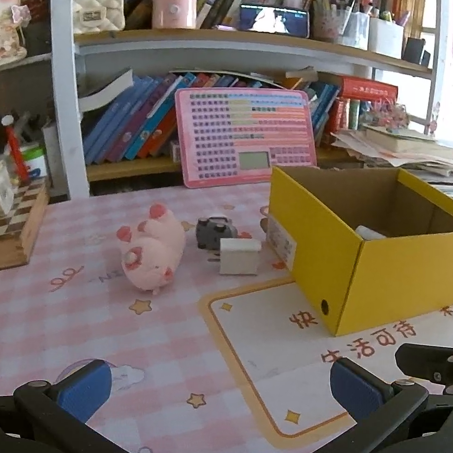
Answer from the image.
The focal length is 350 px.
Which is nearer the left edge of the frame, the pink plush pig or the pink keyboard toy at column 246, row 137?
the pink plush pig

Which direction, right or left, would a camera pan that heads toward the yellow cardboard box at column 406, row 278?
right

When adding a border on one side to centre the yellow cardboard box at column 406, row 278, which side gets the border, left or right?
right

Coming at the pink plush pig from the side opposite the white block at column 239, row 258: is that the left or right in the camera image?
left

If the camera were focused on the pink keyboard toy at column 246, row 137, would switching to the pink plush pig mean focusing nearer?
yes

